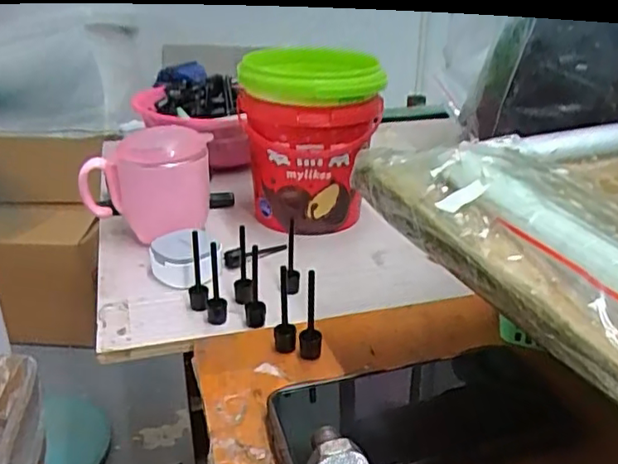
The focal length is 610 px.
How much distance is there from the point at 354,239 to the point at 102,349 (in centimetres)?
25.2

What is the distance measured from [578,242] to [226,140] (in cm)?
46.4

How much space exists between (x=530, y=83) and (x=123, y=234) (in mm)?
370

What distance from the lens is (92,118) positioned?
1.39m

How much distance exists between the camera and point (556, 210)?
0.26m

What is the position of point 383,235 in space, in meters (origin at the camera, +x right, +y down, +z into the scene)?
(0.069, 0.003, 0.566)

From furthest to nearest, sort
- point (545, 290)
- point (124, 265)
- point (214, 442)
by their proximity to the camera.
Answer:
1. point (124, 265)
2. point (214, 442)
3. point (545, 290)

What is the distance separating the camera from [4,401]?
0.81 metres

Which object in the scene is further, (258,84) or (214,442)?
(258,84)

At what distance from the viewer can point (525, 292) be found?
23.1 centimetres

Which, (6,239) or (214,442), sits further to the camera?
(6,239)

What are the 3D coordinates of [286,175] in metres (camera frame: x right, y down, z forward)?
(-0.020, -0.050, 0.536)

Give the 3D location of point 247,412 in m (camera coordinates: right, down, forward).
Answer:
(-0.037, 0.107, 0.359)

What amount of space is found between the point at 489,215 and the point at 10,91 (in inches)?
68.86

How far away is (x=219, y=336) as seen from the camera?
427 mm

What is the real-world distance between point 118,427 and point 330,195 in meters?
1.08

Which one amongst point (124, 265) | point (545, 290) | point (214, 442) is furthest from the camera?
point (124, 265)

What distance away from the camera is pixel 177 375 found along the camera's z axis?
1.38 meters

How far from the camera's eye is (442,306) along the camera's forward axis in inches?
17.85

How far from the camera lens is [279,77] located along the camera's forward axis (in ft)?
1.67

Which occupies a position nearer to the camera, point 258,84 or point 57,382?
point 258,84

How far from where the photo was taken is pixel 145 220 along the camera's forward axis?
23.65 inches

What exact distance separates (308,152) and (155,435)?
97.0 cm
